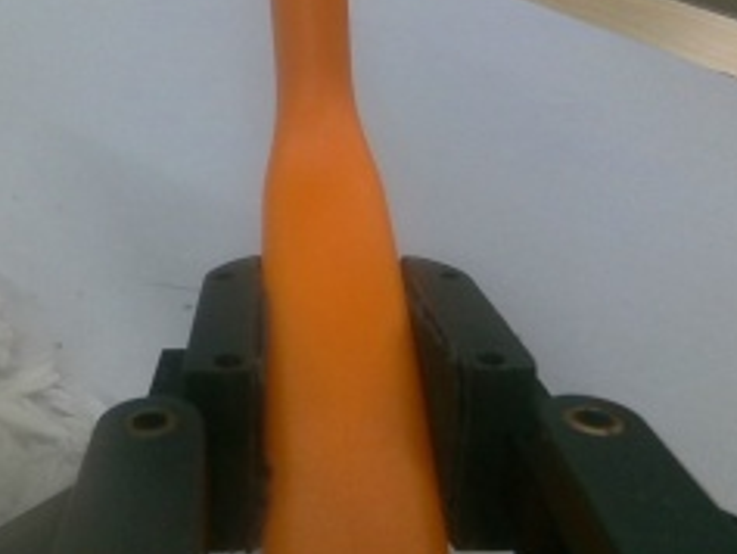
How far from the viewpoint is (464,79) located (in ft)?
0.881

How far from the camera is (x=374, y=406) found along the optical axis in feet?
0.276

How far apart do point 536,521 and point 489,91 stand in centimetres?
21.7

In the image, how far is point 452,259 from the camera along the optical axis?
206 millimetres

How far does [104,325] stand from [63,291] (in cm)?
1.7

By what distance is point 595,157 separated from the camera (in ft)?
0.818

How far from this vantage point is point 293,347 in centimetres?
9.0

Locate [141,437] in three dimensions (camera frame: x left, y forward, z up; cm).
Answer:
(2.3, 6.5, -1.6)

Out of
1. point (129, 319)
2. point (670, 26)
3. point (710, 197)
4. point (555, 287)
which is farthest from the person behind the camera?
point (670, 26)

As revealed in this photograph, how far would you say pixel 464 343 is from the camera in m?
0.082

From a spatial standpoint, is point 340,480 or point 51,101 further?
point 51,101

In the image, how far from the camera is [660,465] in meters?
0.066

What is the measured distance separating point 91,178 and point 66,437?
0.089m

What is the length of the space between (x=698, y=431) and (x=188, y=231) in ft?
0.477

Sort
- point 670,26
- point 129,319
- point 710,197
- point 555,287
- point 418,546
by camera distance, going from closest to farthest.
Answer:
1. point 418,546
2. point 129,319
3. point 555,287
4. point 710,197
5. point 670,26

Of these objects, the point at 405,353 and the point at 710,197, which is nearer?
the point at 405,353

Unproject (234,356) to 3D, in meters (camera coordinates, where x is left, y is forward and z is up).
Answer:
(0.016, 0.079, -0.009)

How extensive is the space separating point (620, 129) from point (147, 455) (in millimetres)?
240

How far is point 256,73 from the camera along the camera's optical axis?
25.1 centimetres

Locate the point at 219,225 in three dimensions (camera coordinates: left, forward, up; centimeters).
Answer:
(4.5, 19.8, 1.5)

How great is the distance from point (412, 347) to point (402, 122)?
0.543ft

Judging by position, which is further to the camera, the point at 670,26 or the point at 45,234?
the point at 670,26

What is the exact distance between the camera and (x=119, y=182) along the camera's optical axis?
7.99 inches
